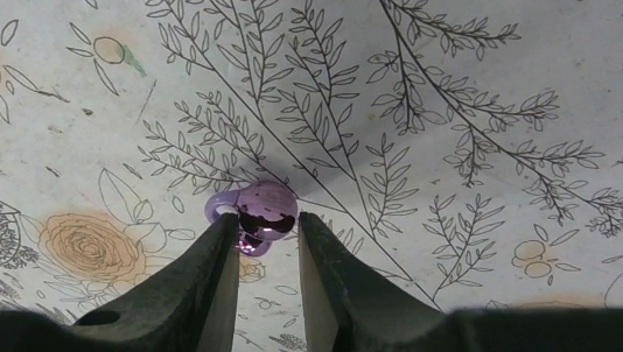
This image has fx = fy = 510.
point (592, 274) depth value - 0.172 m
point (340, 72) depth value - 0.129 m
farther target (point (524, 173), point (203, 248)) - Point (524, 173)
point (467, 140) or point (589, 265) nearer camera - Point (467, 140)
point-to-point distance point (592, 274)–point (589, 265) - 0.005 m
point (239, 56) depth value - 0.128 m
